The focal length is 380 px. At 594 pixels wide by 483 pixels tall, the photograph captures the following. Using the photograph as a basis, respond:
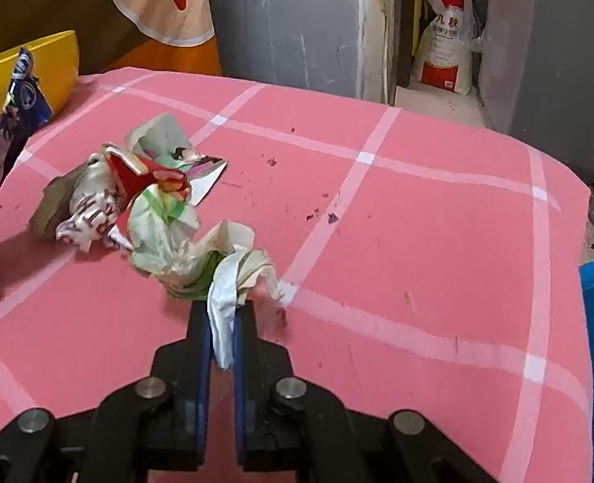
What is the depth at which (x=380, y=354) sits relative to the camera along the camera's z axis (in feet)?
0.420

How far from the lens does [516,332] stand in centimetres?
12.1

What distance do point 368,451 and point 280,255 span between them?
0.107 meters

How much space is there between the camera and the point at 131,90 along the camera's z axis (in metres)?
0.269

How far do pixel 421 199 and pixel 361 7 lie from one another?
0.487 m

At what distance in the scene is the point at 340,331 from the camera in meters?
0.137

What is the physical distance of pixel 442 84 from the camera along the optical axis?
134.0 centimetres

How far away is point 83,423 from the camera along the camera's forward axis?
0.062 metres

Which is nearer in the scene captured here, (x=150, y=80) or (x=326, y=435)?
(x=326, y=435)

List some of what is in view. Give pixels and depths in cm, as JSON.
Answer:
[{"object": "bench", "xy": [411, 260], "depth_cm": 15.8}, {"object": "crumpled wrapper", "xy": [202, 254], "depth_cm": 11.2}]

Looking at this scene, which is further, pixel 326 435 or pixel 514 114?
pixel 514 114

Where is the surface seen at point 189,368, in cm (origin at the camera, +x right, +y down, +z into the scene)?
(-2.4, 3.0, 8.2)

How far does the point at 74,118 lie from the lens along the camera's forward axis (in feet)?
0.794

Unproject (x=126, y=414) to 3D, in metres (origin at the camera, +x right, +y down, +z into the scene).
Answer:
(-0.032, 0.035, 0.064)

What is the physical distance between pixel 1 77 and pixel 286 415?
272 millimetres

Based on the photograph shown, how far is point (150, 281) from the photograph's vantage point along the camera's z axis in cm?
15.2

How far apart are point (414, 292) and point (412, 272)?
0.034 ft

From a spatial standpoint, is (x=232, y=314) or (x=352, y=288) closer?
(x=232, y=314)
